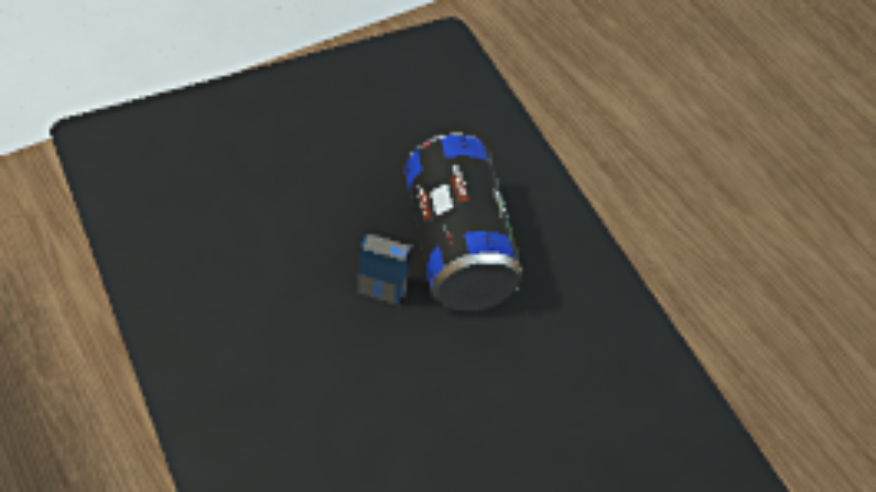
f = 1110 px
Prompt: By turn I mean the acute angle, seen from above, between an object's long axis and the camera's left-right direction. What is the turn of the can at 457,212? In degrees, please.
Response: 80°

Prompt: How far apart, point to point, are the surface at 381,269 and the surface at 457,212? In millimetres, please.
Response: 67 mm

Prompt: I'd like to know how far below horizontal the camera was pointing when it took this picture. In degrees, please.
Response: 51°

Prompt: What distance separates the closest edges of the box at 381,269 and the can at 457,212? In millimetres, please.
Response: 13 mm

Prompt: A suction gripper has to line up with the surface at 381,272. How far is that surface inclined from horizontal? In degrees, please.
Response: 89°

